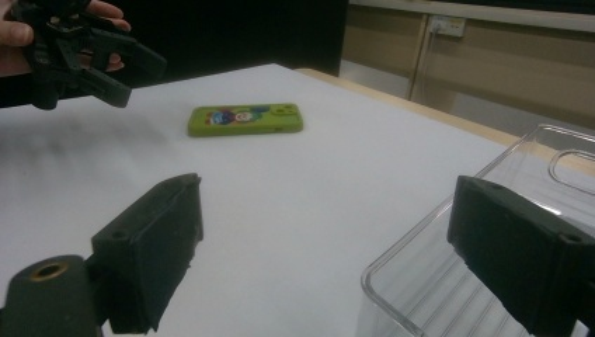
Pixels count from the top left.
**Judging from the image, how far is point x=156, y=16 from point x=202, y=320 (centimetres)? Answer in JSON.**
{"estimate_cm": 97.8}

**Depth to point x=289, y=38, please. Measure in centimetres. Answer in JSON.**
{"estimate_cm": 134.2}

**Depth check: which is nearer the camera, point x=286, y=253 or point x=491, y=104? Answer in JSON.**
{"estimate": "point x=286, y=253"}

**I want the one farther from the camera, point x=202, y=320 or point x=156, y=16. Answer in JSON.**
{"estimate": "point x=156, y=16"}

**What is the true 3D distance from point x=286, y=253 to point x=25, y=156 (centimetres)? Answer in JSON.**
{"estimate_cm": 32.7}

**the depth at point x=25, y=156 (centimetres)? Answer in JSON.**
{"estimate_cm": 34.1}

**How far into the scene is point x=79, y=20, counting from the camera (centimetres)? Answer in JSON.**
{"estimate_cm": 31.2}

